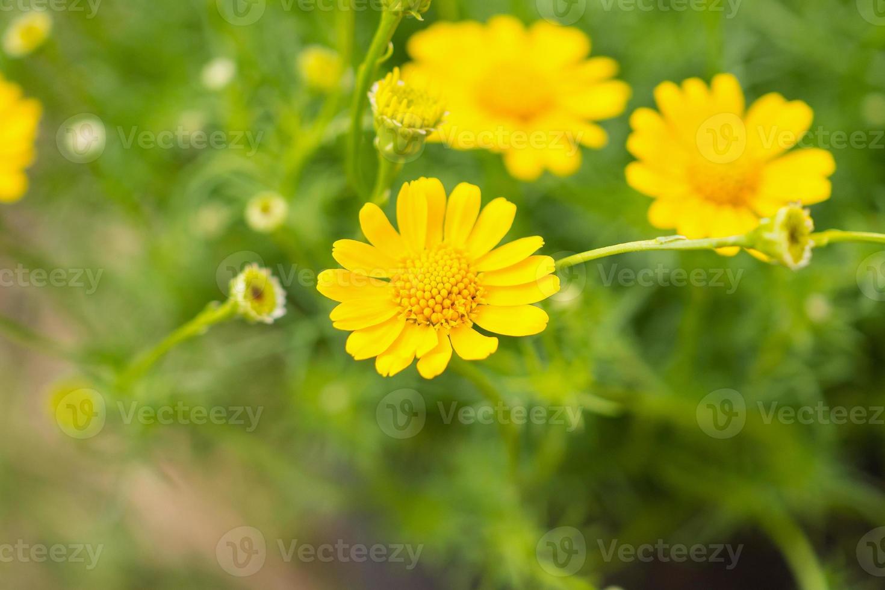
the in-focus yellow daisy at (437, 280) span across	1.0 inches
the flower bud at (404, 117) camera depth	4.2 inches
